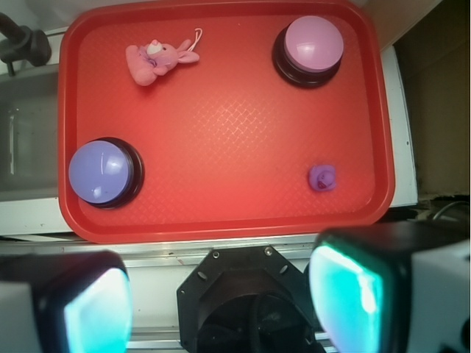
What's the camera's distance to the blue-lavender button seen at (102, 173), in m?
0.256 m

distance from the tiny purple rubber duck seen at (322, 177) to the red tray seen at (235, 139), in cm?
11.2 cm

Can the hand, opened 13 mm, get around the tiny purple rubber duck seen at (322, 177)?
no

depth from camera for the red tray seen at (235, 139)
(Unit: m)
0.298 m

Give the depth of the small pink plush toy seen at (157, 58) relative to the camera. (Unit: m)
0.275 m

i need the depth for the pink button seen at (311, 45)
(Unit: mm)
276 mm

